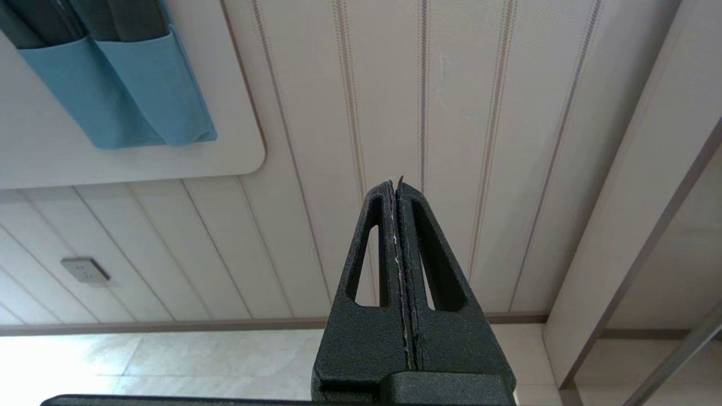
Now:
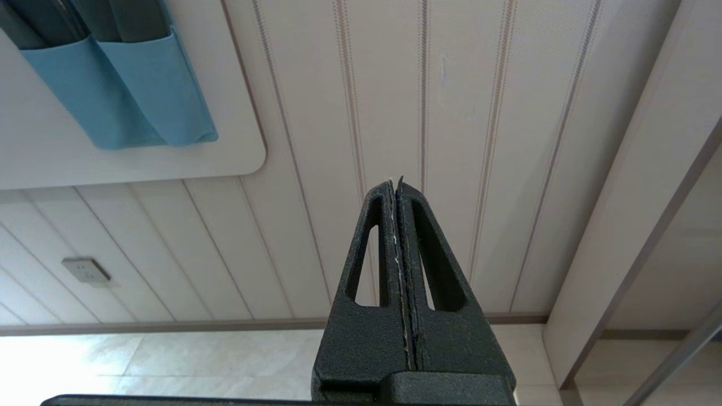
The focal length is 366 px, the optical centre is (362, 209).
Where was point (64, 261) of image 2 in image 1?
[63, 261]
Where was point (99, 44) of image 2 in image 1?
[97, 43]
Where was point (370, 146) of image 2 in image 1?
[369, 145]
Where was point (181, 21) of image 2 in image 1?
[180, 20]
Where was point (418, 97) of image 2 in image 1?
[418, 97]
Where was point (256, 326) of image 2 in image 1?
[256, 326]
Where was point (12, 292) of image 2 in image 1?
[11, 292]
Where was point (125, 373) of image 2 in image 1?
[124, 373]
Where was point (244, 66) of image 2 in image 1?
[243, 65]
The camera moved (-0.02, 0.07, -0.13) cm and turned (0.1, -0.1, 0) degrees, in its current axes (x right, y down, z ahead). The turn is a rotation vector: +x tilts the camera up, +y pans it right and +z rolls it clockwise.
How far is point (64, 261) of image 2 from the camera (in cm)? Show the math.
Same point in image 1: (63, 261)
Lens distortion: small
Without the rotation = (63, 261) rotated by (-0.1, 0.1, 0) degrees = (64, 262)
Shift in y = 262 − 261 = 1 px, too small to triangulate
Depth ≈ 94.1 cm
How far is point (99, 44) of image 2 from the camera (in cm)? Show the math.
Same point in image 1: (97, 43)
Lens distortion: small
Without the rotation = (97, 43) rotated by (-0.1, 0.1, 0) degrees = (98, 44)
Shift in x = 98 − 99 = -1 px, too small to triangulate
Depth ≈ 52.6 cm
